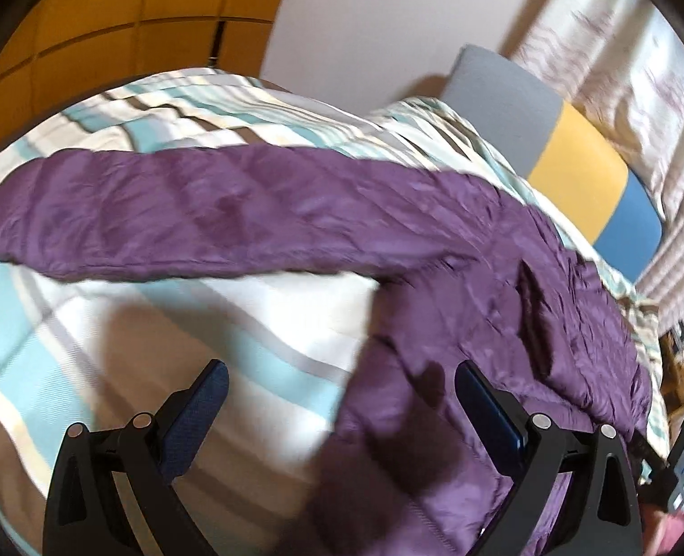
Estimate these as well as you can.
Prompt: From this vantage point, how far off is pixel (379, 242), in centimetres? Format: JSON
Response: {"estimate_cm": 16.1}

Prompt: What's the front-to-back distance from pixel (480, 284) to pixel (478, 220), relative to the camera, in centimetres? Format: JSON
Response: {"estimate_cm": 4.8}

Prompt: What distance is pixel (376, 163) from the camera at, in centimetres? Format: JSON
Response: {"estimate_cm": 24.8}

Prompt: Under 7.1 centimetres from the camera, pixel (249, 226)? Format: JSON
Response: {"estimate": false}

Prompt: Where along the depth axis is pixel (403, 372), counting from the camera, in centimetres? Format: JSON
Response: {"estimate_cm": 12.9}

